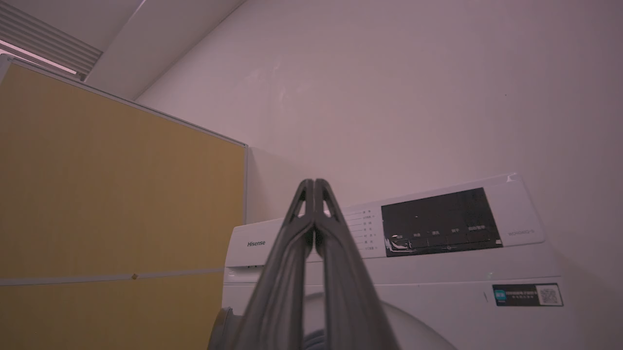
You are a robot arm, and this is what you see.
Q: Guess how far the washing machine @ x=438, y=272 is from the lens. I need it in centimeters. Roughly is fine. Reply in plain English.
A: The camera is 33 centimetres from the washing machine @ x=438, y=272.
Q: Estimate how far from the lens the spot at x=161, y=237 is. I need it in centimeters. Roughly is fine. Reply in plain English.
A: Approximately 97 centimetres.
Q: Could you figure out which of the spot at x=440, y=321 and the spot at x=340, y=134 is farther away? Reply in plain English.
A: My answer is the spot at x=340, y=134.
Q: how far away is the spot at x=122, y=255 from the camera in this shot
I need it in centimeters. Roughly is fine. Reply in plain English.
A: The spot at x=122, y=255 sits about 85 centimetres away.
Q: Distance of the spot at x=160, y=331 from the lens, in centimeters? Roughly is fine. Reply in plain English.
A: That's 88 centimetres.
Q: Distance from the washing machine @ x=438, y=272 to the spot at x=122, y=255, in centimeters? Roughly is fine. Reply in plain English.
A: 103 centimetres or so.
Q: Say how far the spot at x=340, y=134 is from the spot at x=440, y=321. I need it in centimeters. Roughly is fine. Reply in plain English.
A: I get 87 centimetres.
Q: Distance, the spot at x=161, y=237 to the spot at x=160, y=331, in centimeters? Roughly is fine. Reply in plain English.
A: ~35 centimetres
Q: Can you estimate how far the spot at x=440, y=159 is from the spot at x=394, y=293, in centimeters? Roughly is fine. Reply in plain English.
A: They're about 63 centimetres apart.
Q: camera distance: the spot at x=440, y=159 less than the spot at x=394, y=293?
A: No.
